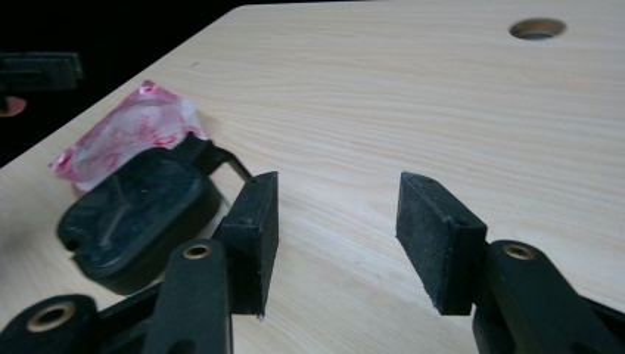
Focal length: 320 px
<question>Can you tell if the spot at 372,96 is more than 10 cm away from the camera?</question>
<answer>yes</answer>
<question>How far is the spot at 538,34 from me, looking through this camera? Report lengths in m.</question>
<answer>about 0.326 m</answer>
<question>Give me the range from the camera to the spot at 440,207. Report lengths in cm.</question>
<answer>about 7.7 cm</answer>
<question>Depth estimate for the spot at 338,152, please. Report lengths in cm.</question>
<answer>about 28.3 cm</answer>
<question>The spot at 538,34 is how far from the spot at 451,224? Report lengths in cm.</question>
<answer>about 36.1 cm</answer>
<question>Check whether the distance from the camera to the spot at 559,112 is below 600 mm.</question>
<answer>yes</answer>
